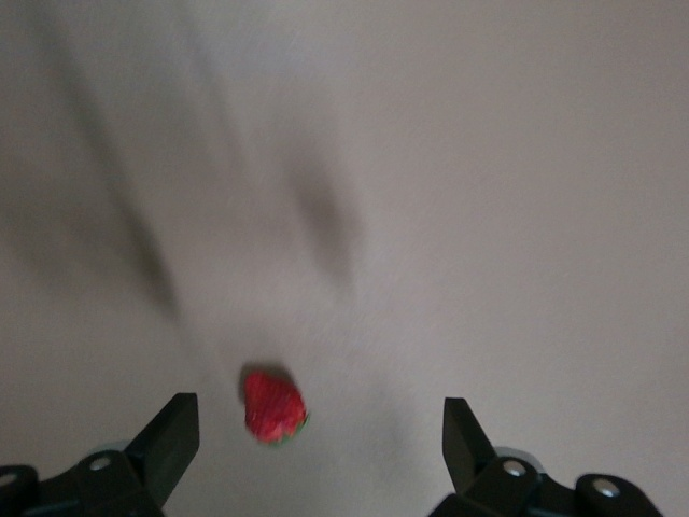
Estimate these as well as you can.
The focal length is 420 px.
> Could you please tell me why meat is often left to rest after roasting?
Resting helps the meat keep more of its juices when it is cut.
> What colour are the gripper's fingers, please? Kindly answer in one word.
Black
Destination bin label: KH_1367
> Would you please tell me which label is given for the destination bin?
The destination bin label is KH_1367.
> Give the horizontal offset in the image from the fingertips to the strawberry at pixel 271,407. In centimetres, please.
3 cm left
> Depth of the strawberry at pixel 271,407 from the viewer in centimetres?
21 cm
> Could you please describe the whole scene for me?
A small red strawberry with a bit of green at one end rests on a plain, pale surface. Two black gripper fingers reach in from the bottom corners of the view. Soft, blurry shadows fall across the surface, mostly on the left side.
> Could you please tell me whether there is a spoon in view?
No, there is no spoon in view.
